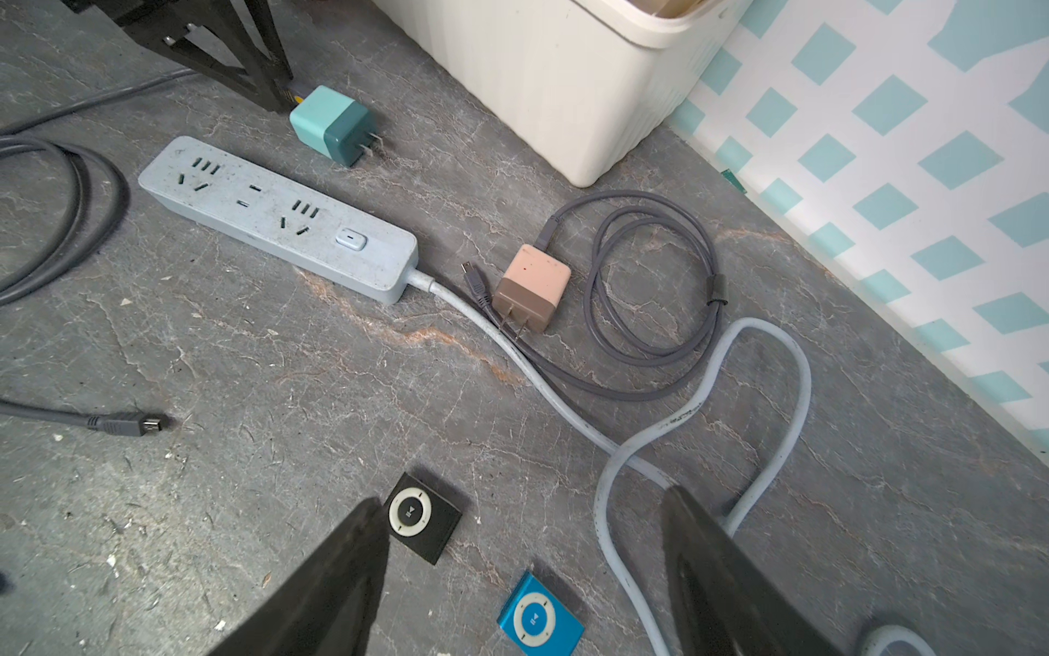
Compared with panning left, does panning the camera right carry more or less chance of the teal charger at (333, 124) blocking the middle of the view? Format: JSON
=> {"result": "less"}
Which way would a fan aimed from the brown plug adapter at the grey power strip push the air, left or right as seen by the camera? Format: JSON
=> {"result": "left"}
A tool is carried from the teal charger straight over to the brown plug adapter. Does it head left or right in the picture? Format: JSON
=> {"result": "right"}
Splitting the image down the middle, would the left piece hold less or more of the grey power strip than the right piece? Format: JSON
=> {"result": "more"}
